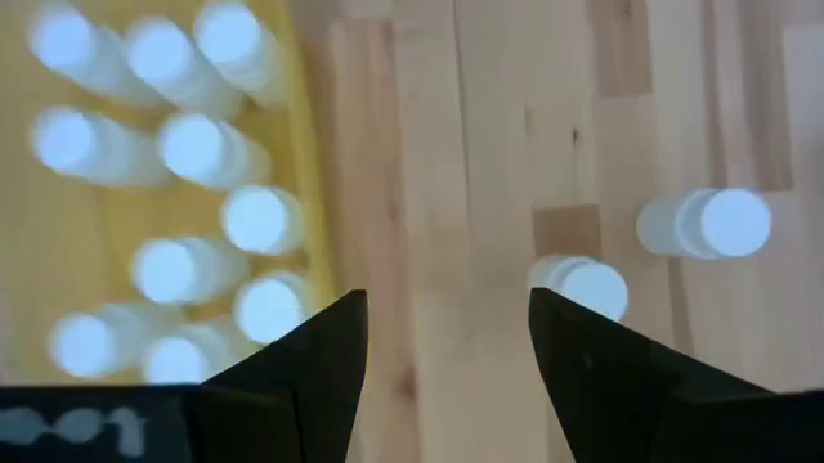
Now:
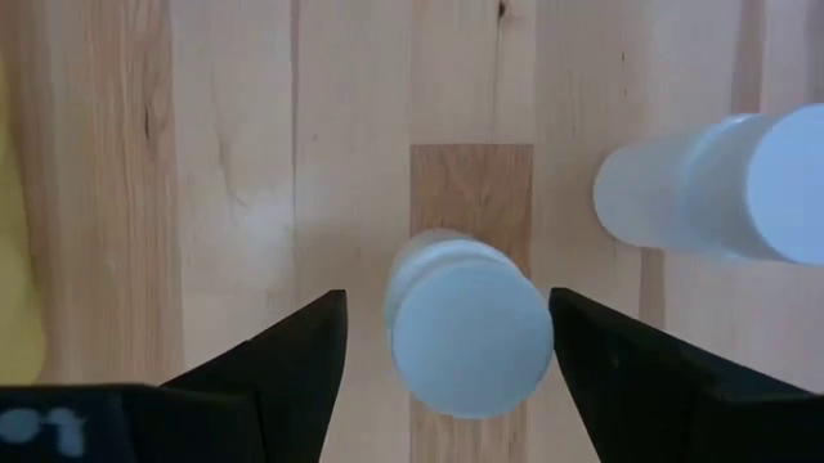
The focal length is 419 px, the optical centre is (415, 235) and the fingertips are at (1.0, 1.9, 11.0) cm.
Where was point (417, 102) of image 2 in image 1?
[533, 185]
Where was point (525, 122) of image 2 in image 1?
[593, 193]
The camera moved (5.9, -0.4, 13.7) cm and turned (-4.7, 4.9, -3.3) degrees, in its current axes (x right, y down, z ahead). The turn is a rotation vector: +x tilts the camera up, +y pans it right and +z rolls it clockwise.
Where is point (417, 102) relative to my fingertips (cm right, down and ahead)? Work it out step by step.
In image 1: (533, 185)
Lens distortion: small
Without the rotation = (533, 185) rotated by (4.7, -4.9, 3.3) degrees = (500, 157)
Shift in x = 500 - 417 = 83 px
Pixels from centre = 500 - 415 = 85 px
Depth = (focal length × move right - pixels from centre × move ahead) / shift = (419 × 5.9 - 85 × 13.7) / 83 = (2472.1 - 1164.5) / 83 = 1307.6 / 83 = 15.8 cm
Right of the camera = (x - centre x) × depth / focal length = (417 - 415) × 15.8 / 419 = 0.1 cm
Down from the camera = (y - centre y) × depth / focal length = (102 - 235) × 15.8 / 419 = -5.0 cm
Offset = (right, down, depth) - fingertips = (0.1, -5.0, 15.8) - (1.0, 1.9, 11.0) = (-0.9, -6.9, 4.8) cm
Would the fingertips close on that exact spot? no
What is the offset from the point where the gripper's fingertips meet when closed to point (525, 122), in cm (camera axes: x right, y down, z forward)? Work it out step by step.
In image 1: (593, 193)
Lens distortion: small
Without the rotation = (593, 193) rotated by (4.7, -4.9, 3.3) degrees = (557, 169)
Shift in y = 169 - 122 = 47 px
Pixels from centre = 169 - 235 = -66 px
Depth = (focal length × move down - pixels from centre × move ahead) / shift = (419 × (-0.4) - (-66) × 13.7) / 47 = (-167.6 - (-904.2)) / 47 = 736.6 / 47 = 15.7 cm
Right of the camera = (x - centre x) × depth / focal length = (525 - 415) × 15.7 / 419 = 4.1 cm
Down from the camera = (y - centre y) × depth / focal length = (122 - 235) × 15.7 / 419 = -4.2 cm
Offset = (right, down, depth) - fingertips = (4.1, -4.2, 15.7) - (1.0, 1.9, 11.0) = (3.1, -6.1, 4.7) cm
Would the fingertips close on that exact spot? no
